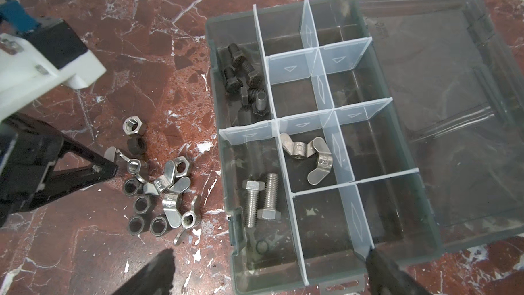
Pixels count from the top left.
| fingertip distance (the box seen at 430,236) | 7 in |
